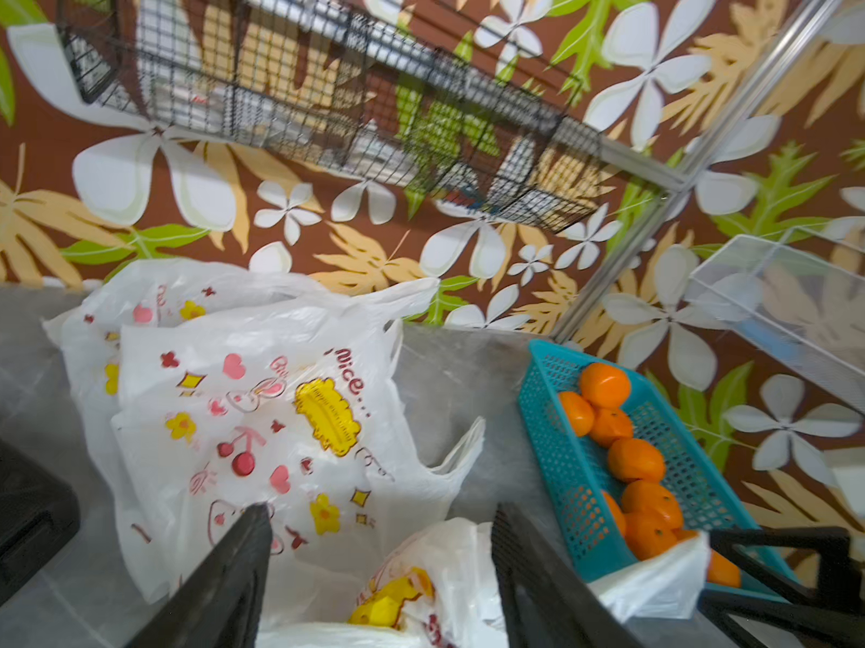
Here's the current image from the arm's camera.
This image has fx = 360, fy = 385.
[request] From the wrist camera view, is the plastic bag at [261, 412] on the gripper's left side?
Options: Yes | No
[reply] Yes
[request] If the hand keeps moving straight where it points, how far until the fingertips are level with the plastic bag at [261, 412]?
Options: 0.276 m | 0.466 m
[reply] 0.276 m
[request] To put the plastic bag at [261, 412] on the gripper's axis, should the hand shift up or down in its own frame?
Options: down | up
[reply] down
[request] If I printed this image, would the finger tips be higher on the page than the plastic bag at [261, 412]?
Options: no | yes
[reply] no
